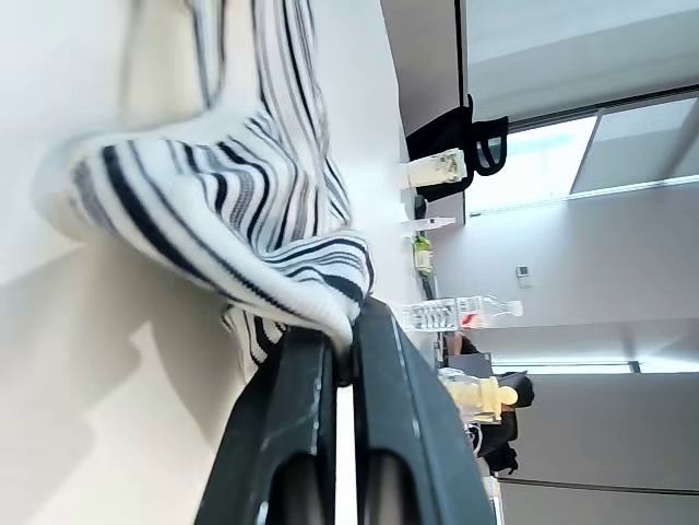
The estimated depth of pixel [240, 399] from the camera is 2.5 inches.
The estimated depth of pixel [375, 351] from the camera is 2.6 inches.
Pixel [275, 241] is more remote from the camera than pixel [299, 345] by 1.4 inches.
The z-distance from the camera to pixel [402, 387] is 2.4 inches.
The scene depth at pixel [307, 356] is 2.6 inches.
Pixel [372, 360] is at a depth of 2.5 inches.
